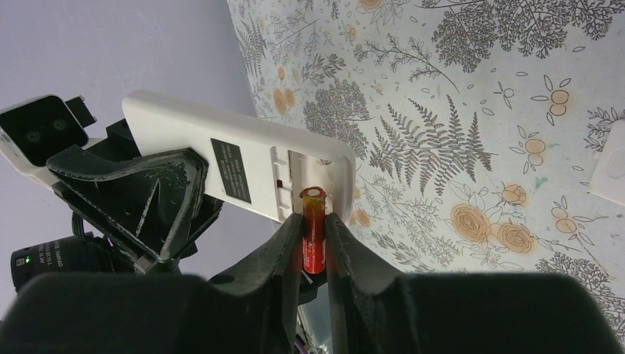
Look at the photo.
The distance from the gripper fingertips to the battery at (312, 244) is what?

About 0.011 m.

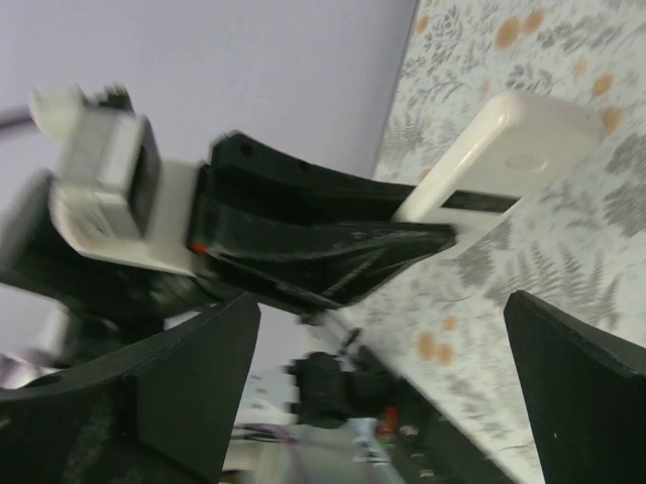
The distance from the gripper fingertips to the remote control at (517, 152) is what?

About 0.082 m.

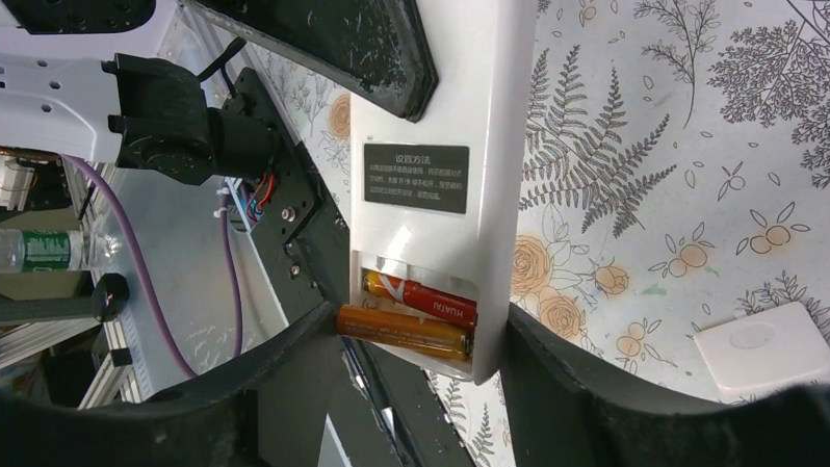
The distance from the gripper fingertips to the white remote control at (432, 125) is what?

About 0.062 m.

